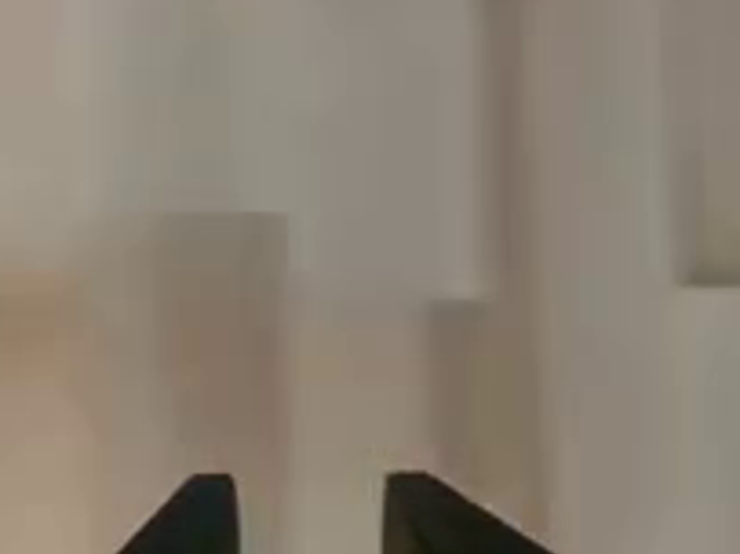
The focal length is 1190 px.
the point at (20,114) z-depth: 23.6 cm.
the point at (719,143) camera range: 27.2 cm.
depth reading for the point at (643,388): 26.8 cm.
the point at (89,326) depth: 24.0 cm.
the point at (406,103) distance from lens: 25.5 cm.
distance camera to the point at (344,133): 25.2 cm.
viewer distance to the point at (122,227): 24.1 cm.
